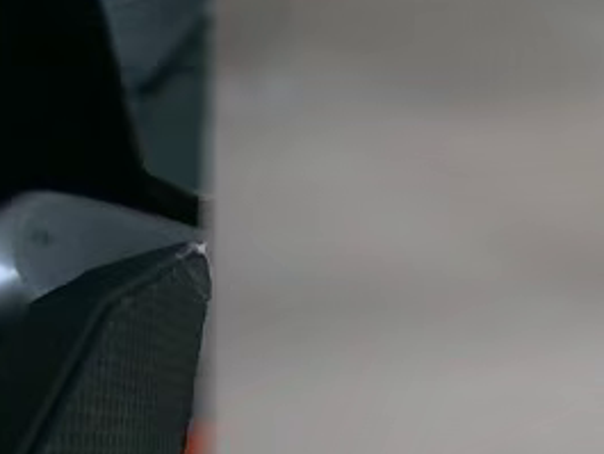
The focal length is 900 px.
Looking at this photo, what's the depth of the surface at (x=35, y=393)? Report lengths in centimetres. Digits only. 7
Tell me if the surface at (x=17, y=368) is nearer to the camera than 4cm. No.
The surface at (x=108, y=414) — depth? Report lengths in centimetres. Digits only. 8
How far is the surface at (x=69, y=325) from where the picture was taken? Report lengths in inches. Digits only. 3
